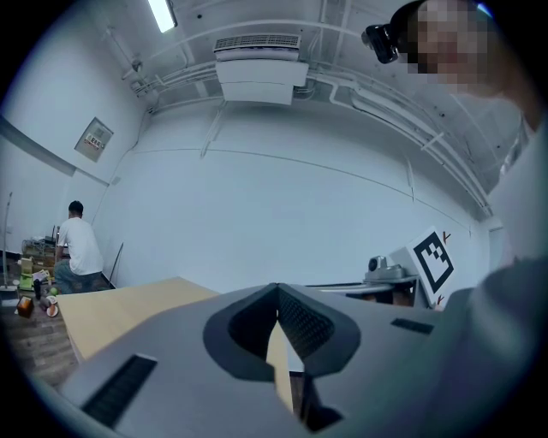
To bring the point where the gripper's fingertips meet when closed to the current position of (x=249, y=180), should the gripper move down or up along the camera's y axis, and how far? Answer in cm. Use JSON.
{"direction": "up", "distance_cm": 42.4}

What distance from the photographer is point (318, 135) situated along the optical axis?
52.91 inches

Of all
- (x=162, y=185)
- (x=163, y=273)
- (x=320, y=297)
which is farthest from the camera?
(x=162, y=185)

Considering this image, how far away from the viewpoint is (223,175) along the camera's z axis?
1.217 meters

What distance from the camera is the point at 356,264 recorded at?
3.357 ft

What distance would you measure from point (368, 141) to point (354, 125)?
0.319 metres

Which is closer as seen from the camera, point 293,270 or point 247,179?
point 293,270

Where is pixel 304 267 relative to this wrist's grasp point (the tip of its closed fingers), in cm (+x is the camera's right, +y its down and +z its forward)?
(24.3, 35.8, 92.3)

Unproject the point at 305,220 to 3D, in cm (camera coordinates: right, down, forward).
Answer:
(27.0, 1.6, 111.3)

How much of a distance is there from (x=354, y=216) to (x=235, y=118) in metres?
1.882

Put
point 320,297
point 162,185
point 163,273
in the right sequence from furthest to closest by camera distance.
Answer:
point 162,185 > point 163,273 > point 320,297

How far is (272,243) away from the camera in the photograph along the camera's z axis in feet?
3.533

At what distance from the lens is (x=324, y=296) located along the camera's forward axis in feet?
0.269

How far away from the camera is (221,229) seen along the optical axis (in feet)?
3.623

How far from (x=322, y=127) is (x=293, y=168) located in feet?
2.619

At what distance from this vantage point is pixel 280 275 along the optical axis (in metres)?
1.021

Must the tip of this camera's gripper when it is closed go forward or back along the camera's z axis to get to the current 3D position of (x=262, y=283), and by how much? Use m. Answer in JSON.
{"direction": "forward", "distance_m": 0.898}

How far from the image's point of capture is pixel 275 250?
1065mm

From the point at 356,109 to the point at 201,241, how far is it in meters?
2.080

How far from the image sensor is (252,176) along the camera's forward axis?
120.7 cm

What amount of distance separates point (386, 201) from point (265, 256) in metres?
1.399

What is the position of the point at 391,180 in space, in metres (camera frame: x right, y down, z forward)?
(1.409, -0.464, 1.204)

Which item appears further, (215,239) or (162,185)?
(162,185)

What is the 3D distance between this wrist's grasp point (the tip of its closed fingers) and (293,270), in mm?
1007

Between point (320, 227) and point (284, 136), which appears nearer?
point (320, 227)

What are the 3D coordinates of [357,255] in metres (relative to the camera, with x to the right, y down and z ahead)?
(0.759, 0.338, 1.040)

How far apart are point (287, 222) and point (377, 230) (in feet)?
2.994
